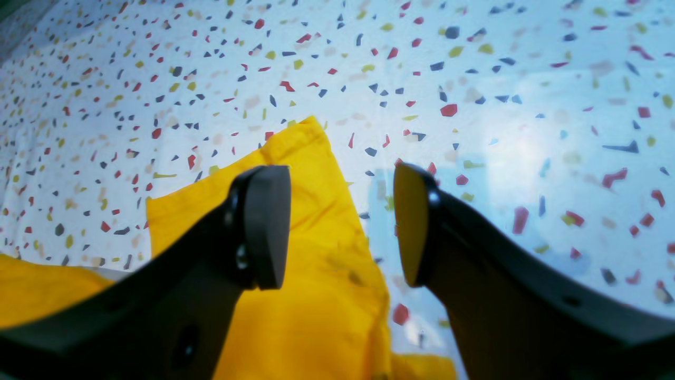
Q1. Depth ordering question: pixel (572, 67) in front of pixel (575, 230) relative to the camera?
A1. No.

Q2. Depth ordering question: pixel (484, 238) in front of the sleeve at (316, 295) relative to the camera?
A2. Yes.

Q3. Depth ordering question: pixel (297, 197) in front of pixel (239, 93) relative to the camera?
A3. Yes.

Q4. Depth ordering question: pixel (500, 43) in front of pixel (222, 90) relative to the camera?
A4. Yes.

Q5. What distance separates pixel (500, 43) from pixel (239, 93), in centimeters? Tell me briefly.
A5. As the crow flies, pixel (500, 43) to pixel (239, 93) is 26.8 centimetres.

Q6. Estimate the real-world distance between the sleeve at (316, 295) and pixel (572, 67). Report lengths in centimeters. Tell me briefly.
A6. The straight-line distance between the sleeve at (316, 295) and pixel (572, 67) is 29.7 centimetres.

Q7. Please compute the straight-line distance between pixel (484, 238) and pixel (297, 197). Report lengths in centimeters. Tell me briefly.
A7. The distance of pixel (484, 238) from pixel (297, 197) is about 21.0 centimetres.

